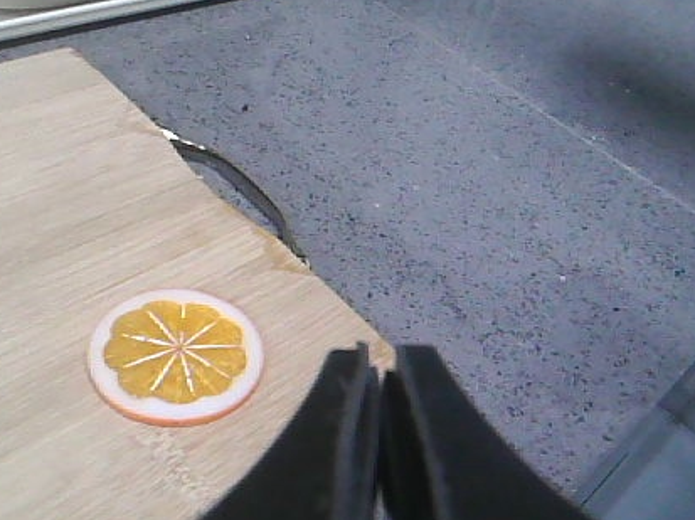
the orange at (x=174, y=357) aperture needed: 2.2 inches
the wooden cutting board at (x=14, y=201) to the orange at (x=174, y=357) dist: 4.0 inches
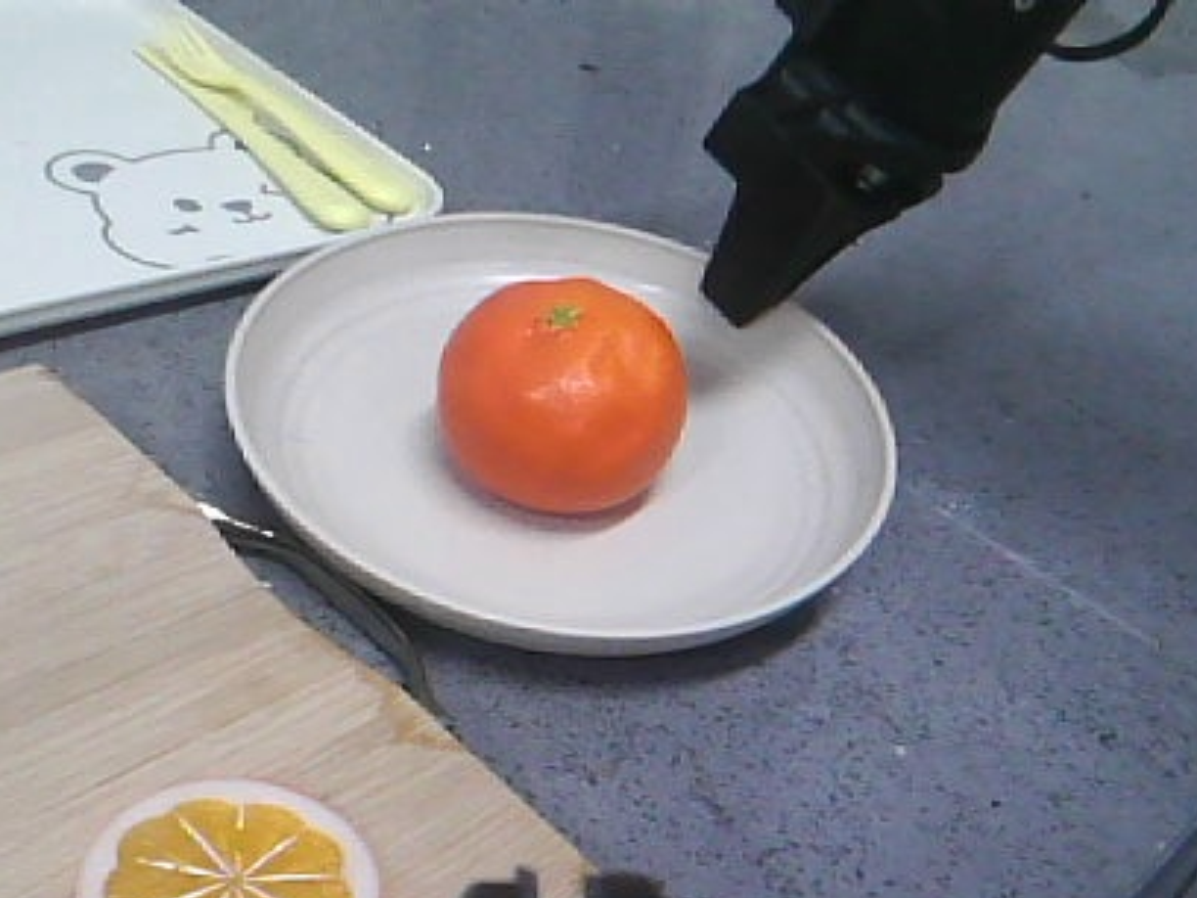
the orange at (x=564, y=382) to the plate at (x=773, y=497) dist: 3.8 inches
